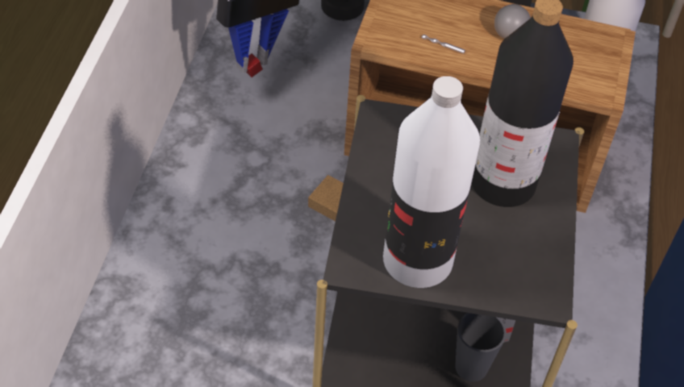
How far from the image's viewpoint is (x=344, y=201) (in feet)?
4.613

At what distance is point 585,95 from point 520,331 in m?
0.372

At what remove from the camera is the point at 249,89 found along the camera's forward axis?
6.399 feet

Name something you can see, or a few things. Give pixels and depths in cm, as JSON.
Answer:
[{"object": "bottle", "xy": [430, 187], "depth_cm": 117.3}, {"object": "cup", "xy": [480, 339], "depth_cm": 158.8}]

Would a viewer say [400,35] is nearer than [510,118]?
No

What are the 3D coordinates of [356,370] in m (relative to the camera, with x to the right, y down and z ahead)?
(0.022, 0.262, 1.596)

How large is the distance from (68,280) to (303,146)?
19.55 inches

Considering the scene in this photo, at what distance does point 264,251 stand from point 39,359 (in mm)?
399

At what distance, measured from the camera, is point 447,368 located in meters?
1.605

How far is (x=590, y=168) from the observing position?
175.1 centimetres

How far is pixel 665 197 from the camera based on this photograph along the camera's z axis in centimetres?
301.7

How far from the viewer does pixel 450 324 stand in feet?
5.417

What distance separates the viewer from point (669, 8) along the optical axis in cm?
350.3

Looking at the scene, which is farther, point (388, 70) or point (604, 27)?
point (388, 70)

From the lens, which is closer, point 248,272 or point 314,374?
point 314,374

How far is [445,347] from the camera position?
162.7 cm

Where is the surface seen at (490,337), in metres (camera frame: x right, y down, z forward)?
(0.215, 0.210, 1.572)

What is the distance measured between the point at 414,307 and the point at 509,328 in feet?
0.501
